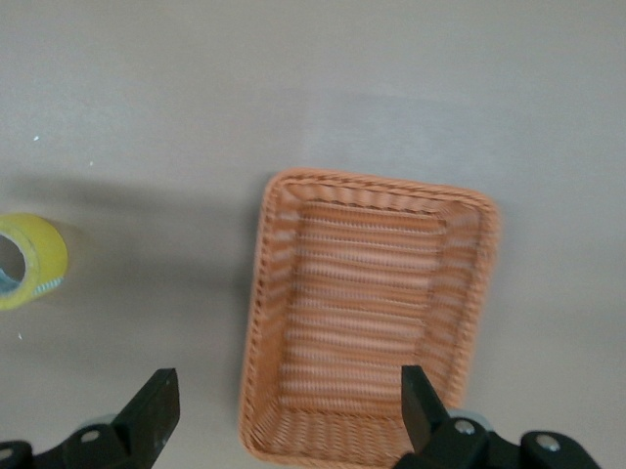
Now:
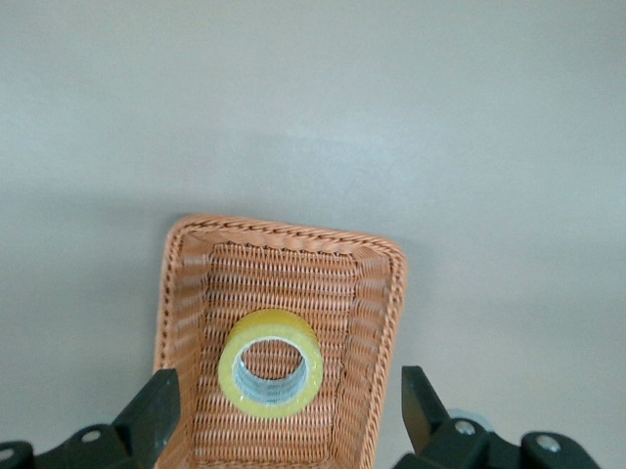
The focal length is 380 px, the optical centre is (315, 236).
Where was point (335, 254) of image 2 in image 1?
[423, 212]
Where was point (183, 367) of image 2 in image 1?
[274, 318]
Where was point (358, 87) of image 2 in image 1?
[448, 45]
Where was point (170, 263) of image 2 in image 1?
[268, 214]
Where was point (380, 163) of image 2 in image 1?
[468, 122]
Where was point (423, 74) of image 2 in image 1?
[516, 29]
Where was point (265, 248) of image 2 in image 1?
[353, 206]
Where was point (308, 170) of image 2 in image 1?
[396, 129]
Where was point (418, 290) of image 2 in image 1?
[503, 252]
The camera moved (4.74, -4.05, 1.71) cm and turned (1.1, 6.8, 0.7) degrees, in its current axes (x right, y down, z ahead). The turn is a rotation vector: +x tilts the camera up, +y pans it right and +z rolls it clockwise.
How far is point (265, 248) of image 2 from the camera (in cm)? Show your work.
Match in image 1: (353, 206)
Lens distortion: small
Corrected for the turn = (353, 206) rotated by (-1.1, -6.8, -0.7) degrees = (307, 213)
Disparity in x = 307 − 265 = 42 px
Pixels from centre = 307 − 315 = -8 px
Depth = (focal length × move right − pixels from centre × move ahead) / disparity = (380 × 4.74 − (-8) × 1.71) / 42 = (1801.2 − (-13.68)) / 42 = 1814.88 / 42 = 43.2 cm
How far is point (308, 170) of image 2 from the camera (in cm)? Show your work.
Match in image 1: (396, 129)
Lens distortion: small
Corrected for the turn = (396, 129) rotated by (-1.1, -6.8, -0.7) degrees = (348, 138)
Disparity in x = 348 − 308 = 40 px
Pixels from centre = 348 − 315 = 33 px
Depth = (focal length × move right − pixels from centre × move ahead) / disparity = (380 × 4.74 − 33 × 1.71) / 40 = (1801.2 − 56.43) / 40 = 1744.77 / 40 = 43.6 cm
